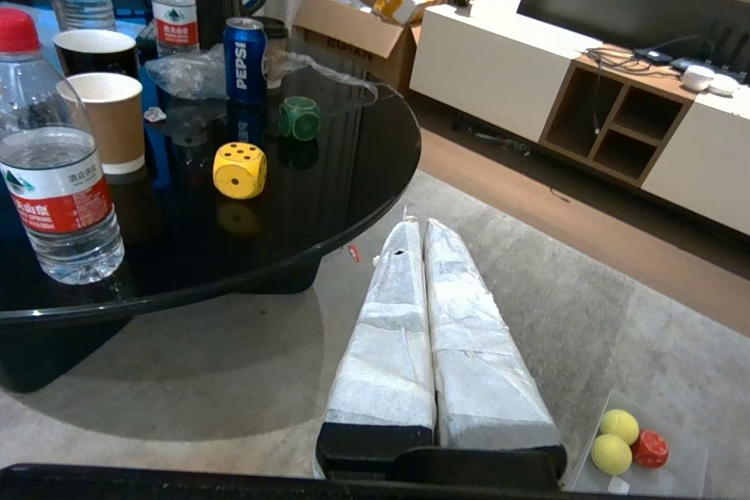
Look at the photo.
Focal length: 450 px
Query: Which is nearest the camera out of the dark green die at column 300, row 117 and the black round table?
Result: black round table
Query: I need the width of the yellow die at column 239, row 170. (Unit: inches) Just the number.
Result: 2.3
Query: Say which is more distant from the camera: the yellow die at column 239, row 170 or the Pepsi can.
Result: Pepsi can
